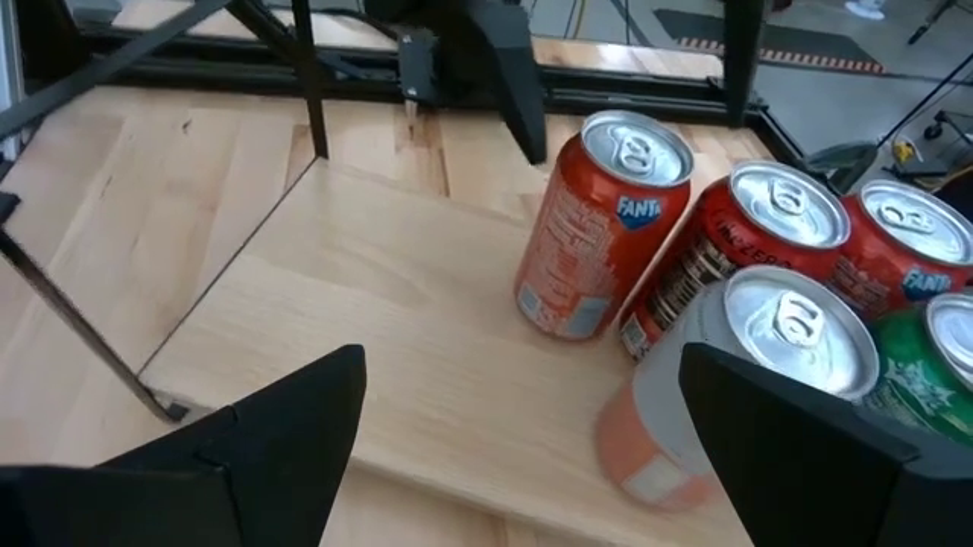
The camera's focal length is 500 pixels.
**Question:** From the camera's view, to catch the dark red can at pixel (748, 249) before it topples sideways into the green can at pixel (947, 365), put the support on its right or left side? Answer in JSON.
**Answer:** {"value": "right"}

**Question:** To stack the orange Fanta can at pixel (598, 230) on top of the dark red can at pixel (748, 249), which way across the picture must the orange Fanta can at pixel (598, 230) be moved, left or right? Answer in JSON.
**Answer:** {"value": "right"}

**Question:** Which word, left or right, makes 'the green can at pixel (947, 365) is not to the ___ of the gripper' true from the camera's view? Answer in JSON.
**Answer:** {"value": "left"}

